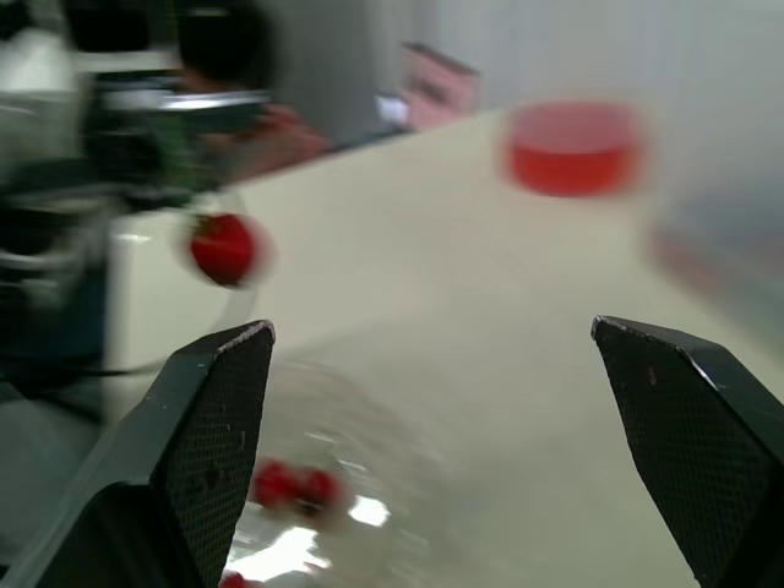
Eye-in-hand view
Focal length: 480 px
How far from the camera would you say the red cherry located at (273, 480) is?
324 millimeters or so.
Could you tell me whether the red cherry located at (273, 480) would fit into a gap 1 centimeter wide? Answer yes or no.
No
